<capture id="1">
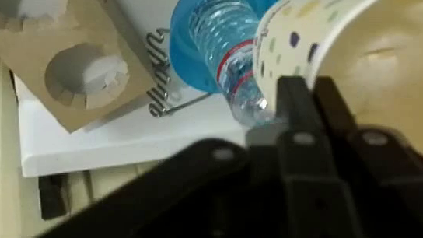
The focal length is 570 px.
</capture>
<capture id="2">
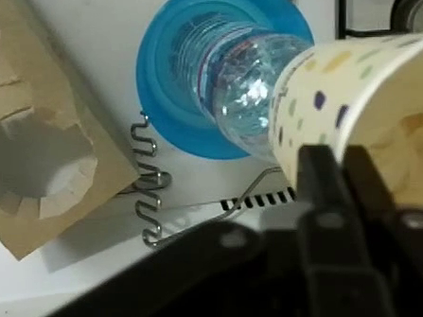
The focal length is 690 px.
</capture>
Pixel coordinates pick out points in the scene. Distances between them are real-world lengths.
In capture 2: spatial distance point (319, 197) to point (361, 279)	4cm.
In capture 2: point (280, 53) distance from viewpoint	32cm.
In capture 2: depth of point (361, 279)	10cm.
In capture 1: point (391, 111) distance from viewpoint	24cm.
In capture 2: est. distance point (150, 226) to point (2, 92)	18cm.
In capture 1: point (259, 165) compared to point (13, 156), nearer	Point (259, 165).
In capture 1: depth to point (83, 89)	61cm.
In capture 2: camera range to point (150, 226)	58cm.
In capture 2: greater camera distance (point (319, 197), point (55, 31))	Point (55, 31).
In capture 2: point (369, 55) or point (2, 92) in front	Point (369, 55).
